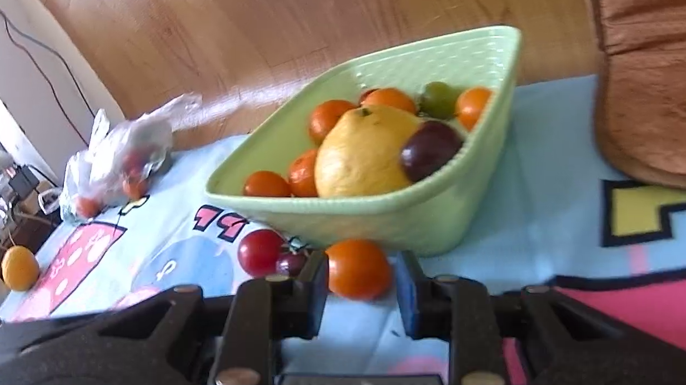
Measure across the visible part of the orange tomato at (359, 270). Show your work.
Physical size ≈ 2.7 cm
Edges: (357, 239), (362, 301)
Apparent size = sqrt((362 - 357)^2 + (301 - 239)^2) = 62 px
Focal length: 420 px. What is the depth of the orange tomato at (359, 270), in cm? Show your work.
Depth = focal length * physical size / apparent size = 420 * 2.7 / 62 = 18.3 cm
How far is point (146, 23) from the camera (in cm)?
46.1
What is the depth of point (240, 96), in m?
0.475
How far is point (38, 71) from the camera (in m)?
0.623
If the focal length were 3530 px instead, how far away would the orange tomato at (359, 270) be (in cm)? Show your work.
Depth = focal length * physical size / apparent size = 3530 * 2.7 / 62 = 153.7 cm
